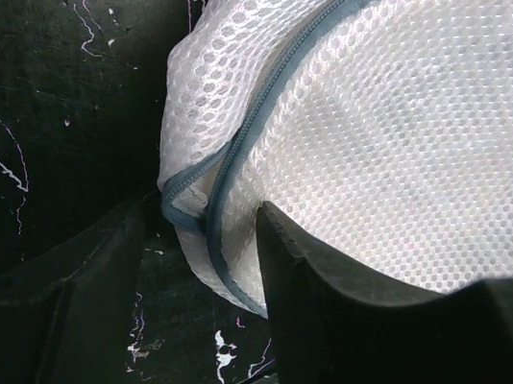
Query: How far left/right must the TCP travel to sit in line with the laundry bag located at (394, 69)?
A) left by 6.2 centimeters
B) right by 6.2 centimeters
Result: B) right by 6.2 centimeters
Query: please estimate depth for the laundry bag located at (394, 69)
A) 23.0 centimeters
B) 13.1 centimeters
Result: B) 13.1 centimeters
